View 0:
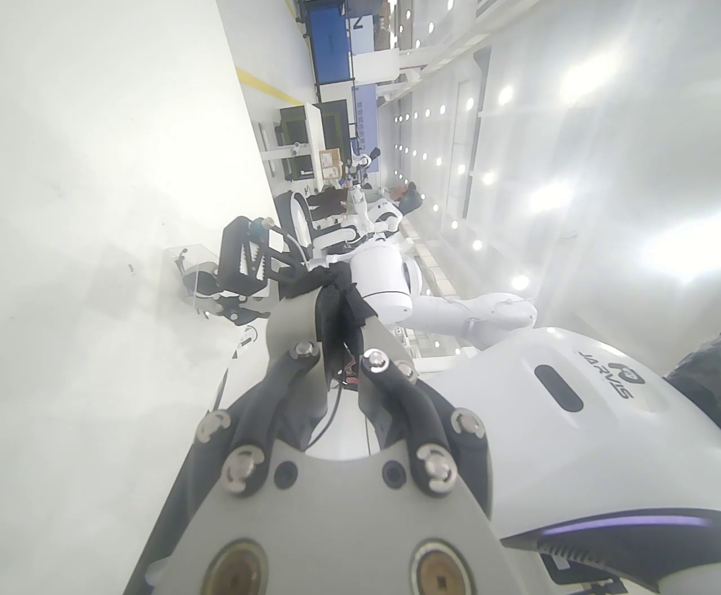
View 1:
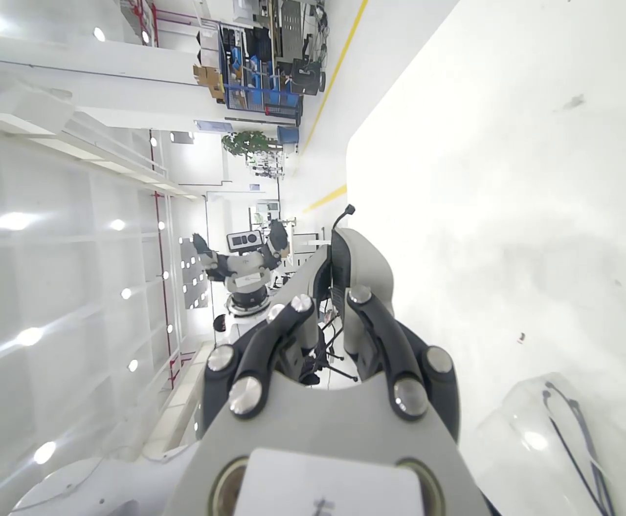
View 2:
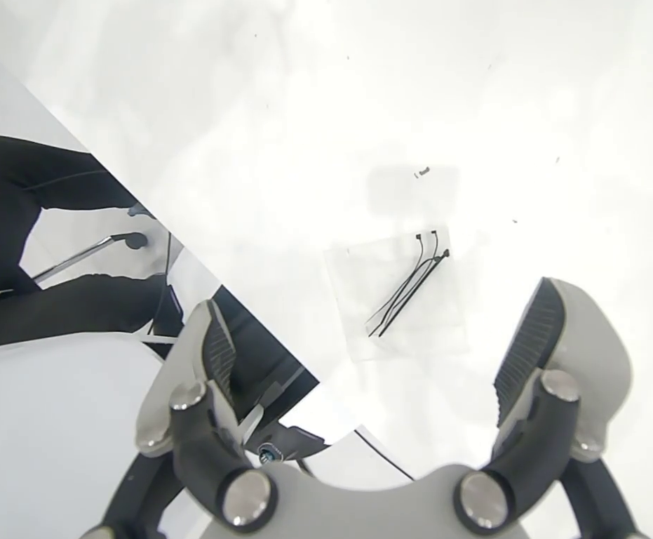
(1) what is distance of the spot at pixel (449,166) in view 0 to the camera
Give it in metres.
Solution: Roughly 5.81 m.
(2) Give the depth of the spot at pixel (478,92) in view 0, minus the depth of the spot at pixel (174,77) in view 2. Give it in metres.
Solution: 4.56 m.
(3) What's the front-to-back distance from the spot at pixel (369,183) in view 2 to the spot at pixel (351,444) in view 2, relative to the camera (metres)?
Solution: Roughly 0.87 m.
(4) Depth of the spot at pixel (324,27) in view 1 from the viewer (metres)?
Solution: Roughly 3.00 m.
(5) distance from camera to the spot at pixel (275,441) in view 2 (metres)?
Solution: Roughly 0.78 m.
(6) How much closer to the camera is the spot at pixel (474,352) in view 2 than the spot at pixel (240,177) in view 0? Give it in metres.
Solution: 0.28 m.
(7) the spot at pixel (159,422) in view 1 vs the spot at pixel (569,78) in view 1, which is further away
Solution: The spot at pixel (159,422) in view 1.
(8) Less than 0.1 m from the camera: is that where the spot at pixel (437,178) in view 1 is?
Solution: No.
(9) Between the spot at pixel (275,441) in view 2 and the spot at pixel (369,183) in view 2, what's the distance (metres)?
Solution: Roughly 0.74 m.
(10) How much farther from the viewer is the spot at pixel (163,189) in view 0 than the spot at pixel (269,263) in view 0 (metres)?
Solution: Roughly 0.07 m.
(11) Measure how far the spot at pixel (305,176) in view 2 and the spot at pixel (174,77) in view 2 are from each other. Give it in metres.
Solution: Roughly 0.14 m.
